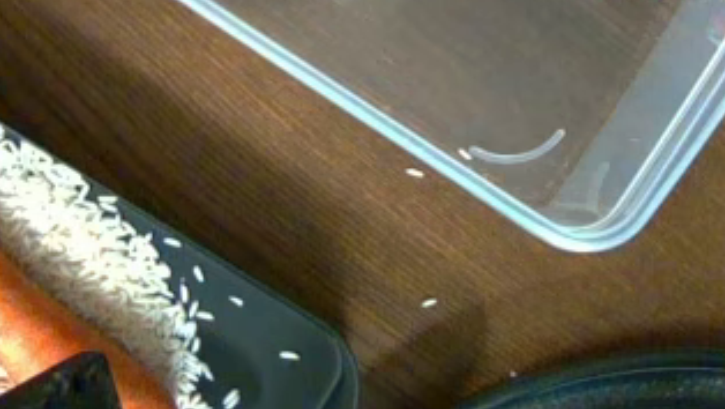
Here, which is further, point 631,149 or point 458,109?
point 458,109

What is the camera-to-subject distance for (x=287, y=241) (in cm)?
29.7

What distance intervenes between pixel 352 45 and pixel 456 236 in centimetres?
8.6

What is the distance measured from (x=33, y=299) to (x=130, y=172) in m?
0.06

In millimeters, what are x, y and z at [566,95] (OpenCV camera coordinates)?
(81, -43, 289)

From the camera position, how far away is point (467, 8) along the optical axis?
0.29 m

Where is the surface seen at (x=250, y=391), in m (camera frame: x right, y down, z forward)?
(-0.039, 0.068, 0.293)

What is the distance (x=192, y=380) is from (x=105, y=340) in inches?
1.33

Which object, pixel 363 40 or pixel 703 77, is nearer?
pixel 703 77

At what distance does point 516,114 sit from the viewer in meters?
0.29

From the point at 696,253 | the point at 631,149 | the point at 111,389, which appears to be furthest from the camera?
the point at 696,253

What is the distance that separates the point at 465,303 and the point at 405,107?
0.08 meters

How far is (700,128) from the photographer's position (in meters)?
0.19

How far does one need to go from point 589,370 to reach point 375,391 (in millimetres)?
81

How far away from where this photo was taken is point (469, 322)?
0.29m

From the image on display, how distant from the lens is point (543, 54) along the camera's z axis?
290 mm

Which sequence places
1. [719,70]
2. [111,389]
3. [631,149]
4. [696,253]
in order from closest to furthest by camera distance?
[111,389], [719,70], [631,149], [696,253]

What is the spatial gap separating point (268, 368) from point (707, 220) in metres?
0.18

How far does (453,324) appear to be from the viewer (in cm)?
29.1

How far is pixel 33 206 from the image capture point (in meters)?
0.30

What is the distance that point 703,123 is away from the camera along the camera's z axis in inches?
7.43

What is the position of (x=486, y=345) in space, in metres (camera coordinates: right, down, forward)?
(0.048, 0.054, 0.290)

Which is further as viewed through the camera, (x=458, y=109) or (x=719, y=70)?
(x=458, y=109)
